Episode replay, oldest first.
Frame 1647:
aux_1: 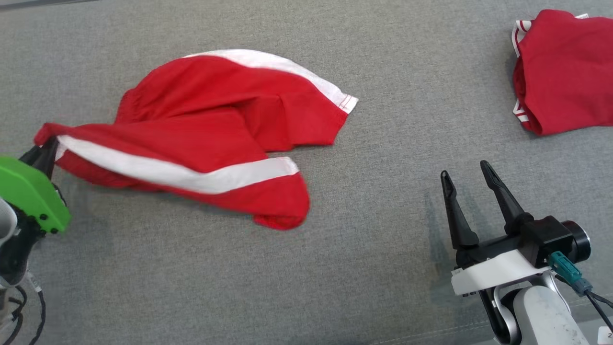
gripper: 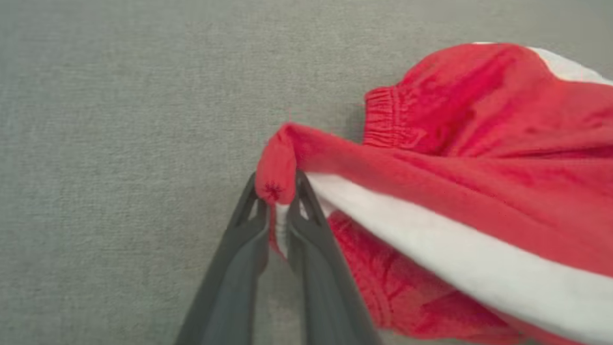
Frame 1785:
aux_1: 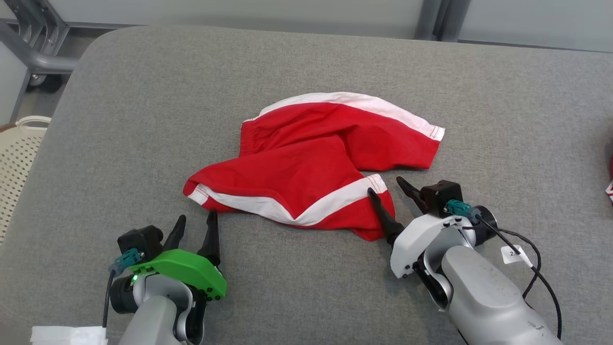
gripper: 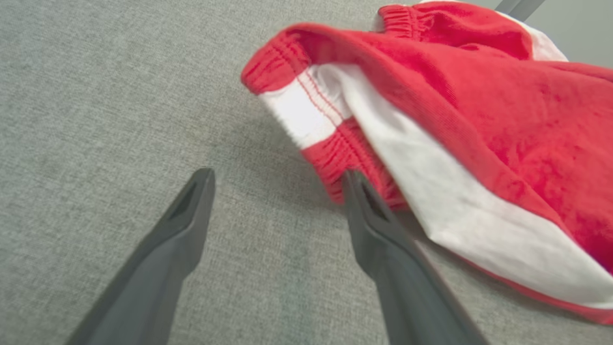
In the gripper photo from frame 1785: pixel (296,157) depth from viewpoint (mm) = 148
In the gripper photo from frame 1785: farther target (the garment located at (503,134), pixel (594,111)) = pixel (594,111)
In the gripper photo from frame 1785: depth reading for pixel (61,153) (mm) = 111
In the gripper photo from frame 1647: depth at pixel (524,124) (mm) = 192
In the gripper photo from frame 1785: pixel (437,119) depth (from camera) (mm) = 114
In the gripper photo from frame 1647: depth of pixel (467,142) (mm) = 186
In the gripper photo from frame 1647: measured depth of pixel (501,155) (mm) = 183
